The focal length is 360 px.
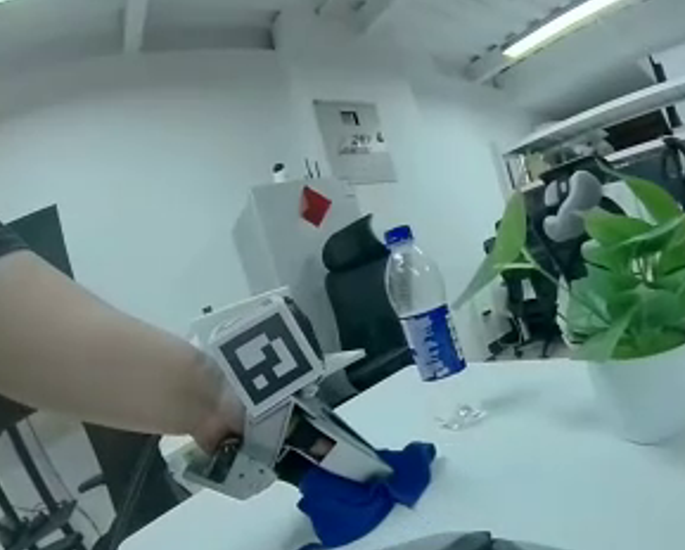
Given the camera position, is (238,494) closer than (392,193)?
Yes

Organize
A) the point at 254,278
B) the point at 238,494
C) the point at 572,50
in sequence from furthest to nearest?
the point at 572,50, the point at 254,278, the point at 238,494

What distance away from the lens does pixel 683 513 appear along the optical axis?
10.6 cm

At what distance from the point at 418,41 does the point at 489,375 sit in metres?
3.431

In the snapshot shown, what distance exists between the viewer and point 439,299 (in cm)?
37.9

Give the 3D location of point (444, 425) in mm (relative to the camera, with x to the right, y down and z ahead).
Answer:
(107, 170, 372)

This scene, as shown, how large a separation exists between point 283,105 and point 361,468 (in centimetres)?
247.3

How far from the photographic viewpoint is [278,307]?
0.295 meters

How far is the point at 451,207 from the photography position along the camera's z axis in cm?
284.0

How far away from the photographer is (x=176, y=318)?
1903 millimetres

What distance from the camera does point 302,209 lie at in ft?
5.988

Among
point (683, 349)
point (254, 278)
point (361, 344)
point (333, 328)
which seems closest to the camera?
point (683, 349)

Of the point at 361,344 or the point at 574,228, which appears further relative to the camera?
the point at 361,344

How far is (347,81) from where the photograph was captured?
2.640m

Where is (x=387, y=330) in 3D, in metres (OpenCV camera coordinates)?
(0.171, 0.218, 1.431)

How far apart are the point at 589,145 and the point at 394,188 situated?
7.634ft

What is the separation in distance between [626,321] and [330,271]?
155.3 cm

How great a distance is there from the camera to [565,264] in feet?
4.536

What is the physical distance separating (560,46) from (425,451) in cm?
427.5

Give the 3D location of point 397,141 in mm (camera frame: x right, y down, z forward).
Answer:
(358, -1008, 2730)

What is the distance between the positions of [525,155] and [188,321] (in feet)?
10.459

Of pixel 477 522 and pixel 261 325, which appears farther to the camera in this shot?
pixel 261 325

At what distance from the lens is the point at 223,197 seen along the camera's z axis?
6.986 feet
